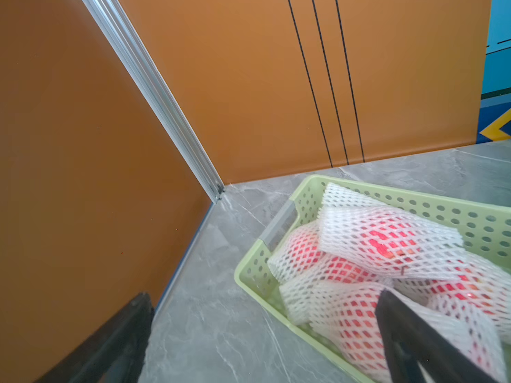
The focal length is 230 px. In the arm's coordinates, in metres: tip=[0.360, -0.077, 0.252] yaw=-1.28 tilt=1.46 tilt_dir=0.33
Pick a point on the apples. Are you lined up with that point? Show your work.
Apples: pixel (303, 252)
Going straight down, the gripper lands: below the picture
Offset right in the picture ≈ -0.004 m
Offset up in the picture ≈ 0.158 m
Picture right, in the arm's axes = (cos(yaw), sin(yaw)) = (cos(-1.28), sin(-1.28)) = (0.287, -0.958)
Picture up, in the arm's axes = (-sin(yaw), cos(yaw)) = (0.958, 0.287)
Move = offset right * picture right + offset up * picture up = -0.004 * (0.287, -0.958) + 0.158 * (0.958, 0.287) = (0.150, 0.049) m
Target = tip + move = (0.360, -0.077) + (0.150, 0.049) = (0.510, -0.028) m
Distance to move = sqrt(0.150^2 + 0.049^2) = 0.158 m
Lined up (within 0.02 m)? 0.158 >= 0.02, so no
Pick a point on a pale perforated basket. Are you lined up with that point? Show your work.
Pale perforated basket: pixel (479, 217)
Going straight down, the gripper lands: below the picture
Offset right in the picture ≈ 0.203 m
Offset up in the picture ≈ 0.140 m
Picture right, in the arm's axes = (cos(yaw), sin(yaw)) = (cos(-1.28), sin(-1.28)) = (0.287, -0.958)
Picture up, in the arm's axes = (-sin(yaw), cos(yaw)) = (0.958, 0.287)
Move = offset right * picture right + offset up * picture up = 0.203 * (0.287, -0.958) + 0.140 * (0.958, 0.287) = (0.192, -0.154) m
Target = tip + move = (0.360, -0.077) + (0.192, -0.154) = (0.552, -0.231) m
Distance to move = sqrt(0.192^2 + (-0.154)^2) = 0.246 m
Lined up (within 0.02 m)? 0.246 >= 0.02, so no
